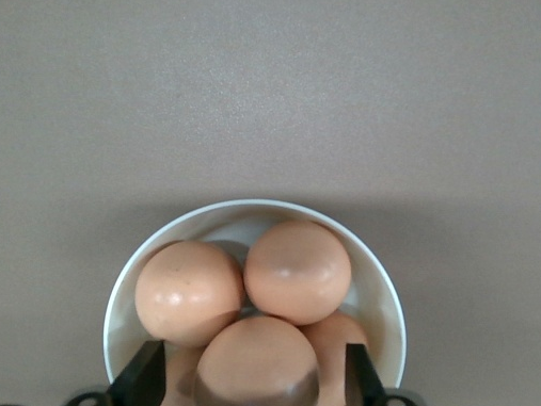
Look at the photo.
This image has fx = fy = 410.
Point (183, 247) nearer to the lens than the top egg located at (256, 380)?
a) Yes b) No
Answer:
b) No
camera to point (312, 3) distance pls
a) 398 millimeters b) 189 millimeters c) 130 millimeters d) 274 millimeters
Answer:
b) 189 millimeters
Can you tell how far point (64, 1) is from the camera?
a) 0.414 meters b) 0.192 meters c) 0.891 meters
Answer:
b) 0.192 meters
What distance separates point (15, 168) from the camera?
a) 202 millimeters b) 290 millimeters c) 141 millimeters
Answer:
a) 202 millimeters
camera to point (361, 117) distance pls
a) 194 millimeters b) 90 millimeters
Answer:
a) 194 millimeters
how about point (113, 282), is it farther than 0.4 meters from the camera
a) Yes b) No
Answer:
b) No
